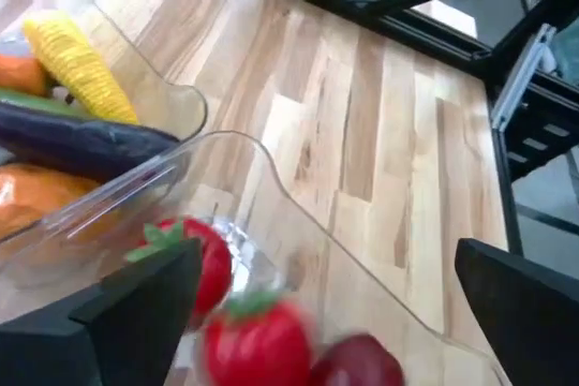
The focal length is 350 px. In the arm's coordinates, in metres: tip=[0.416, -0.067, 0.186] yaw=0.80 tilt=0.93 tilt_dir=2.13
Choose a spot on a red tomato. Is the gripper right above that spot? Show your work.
Red tomato: pixel (257, 344)
Spot straight below the gripper: (255, 329)
Offset right in the picture ~ 0.003 m
Offset up in the picture ~ -0.009 m
Picture right, in the arm's axes = (cos(yaw), sin(yaw)) = (cos(0.80), sin(0.80)) = (0.697, 0.717)
Picture up, in the arm's axes = (-sin(yaw), cos(yaw)) = (-0.717, 0.697)
Move = offset right * picture right + offset up * picture up = 0.003 * (0.697, 0.717) + (-0.009) * (-0.717, 0.697) = (0.009, -0.004) m
Target = tip + move = (0.416, -0.067) + (0.009, -0.004) = (0.425, -0.071) m
Distance to move = sqrt(0.009**2 + (-0.004)**2) = 0.010 m
Lined up (within 0.02 m)? 0.010 < 0.02, so yes
